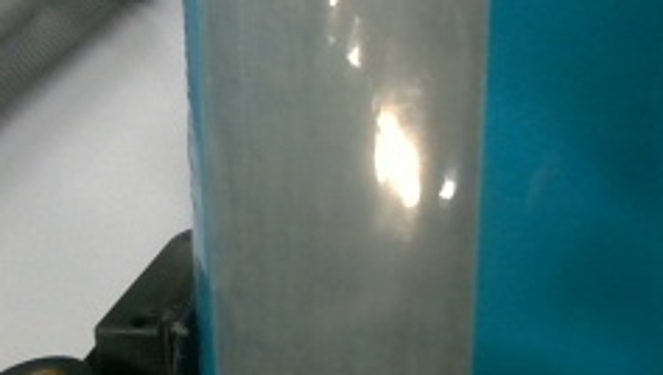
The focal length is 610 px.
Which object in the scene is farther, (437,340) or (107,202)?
(107,202)

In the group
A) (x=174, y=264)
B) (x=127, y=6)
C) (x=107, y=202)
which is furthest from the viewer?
(x=127, y=6)

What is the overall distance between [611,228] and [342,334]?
0.091ft

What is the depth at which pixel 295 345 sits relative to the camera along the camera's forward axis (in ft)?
0.204

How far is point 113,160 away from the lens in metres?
0.330

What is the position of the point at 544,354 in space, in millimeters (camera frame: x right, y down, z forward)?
(21, 16, 58)

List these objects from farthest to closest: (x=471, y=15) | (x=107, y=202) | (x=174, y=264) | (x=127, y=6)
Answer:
(x=127, y=6), (x=107, y=202), (x=174, y=264), (x=471, y=15)

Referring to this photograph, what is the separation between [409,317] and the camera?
2.31 inches

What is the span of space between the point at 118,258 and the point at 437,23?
0.919 ft

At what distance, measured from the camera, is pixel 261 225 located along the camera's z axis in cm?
6.2

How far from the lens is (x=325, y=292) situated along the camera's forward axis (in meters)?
0.060

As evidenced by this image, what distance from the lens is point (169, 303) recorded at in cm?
7.6

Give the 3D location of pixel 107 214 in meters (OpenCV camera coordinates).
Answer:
(-0.114, 0.014, 0.316)

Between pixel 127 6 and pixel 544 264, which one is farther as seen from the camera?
pixel 127 6

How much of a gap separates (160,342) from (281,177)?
2.6cm

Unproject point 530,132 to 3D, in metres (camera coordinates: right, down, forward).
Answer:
(0.018, -0.005, 0.055)

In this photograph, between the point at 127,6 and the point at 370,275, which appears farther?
the point at 127,6

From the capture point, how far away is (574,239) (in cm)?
5.6

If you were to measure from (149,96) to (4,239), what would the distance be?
10.6 cm

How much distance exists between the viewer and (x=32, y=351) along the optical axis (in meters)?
0.286

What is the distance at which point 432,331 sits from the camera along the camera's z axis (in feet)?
0.193

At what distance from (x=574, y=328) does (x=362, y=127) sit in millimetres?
28

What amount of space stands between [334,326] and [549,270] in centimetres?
2.2
